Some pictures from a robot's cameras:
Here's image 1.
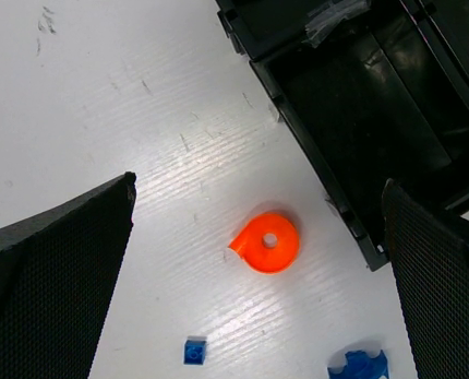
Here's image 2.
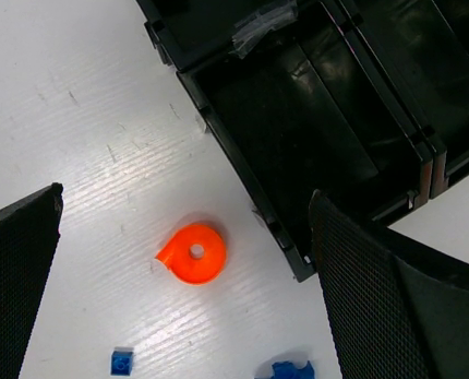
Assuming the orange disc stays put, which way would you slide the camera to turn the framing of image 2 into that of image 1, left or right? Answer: Left
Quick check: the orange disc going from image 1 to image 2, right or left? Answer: Left
